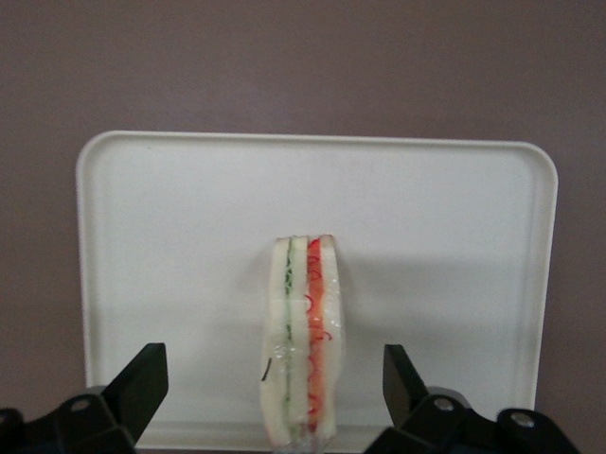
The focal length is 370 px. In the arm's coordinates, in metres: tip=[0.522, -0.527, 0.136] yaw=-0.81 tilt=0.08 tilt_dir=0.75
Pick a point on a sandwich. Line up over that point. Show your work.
Sandwich: at (305, 340)
Where the gripper would land: (287, 297)
Offset right in the image ≈ 0.012 m
Offset up in the image ≈ -0.024 m
Image right, in the arm's axes = (cos(yaw), sin(yaw)) = (cos(-0.81), sin(-0.81)) = (0.689, -0.724)
Image up, in the arm's axes = (-sin(yaw), cos(yaw)) = (0.724, 0.689)
Move = offset right · image right + offset up · image up = 0.012 · (0.689, -0.724) + (-0.024) · (0.724, 0.689) = (-0.009, -0.025) m
Goal = tip + move = (0.522, -0.527) + (-0.009, -0.025) = (0.513, -0.552) m
Distance to move = √((-0.009)² + (-0.025)²) = 0.027 m
Lined up already (within 0.02 m)? 0.027 ≥ 0.02, so no
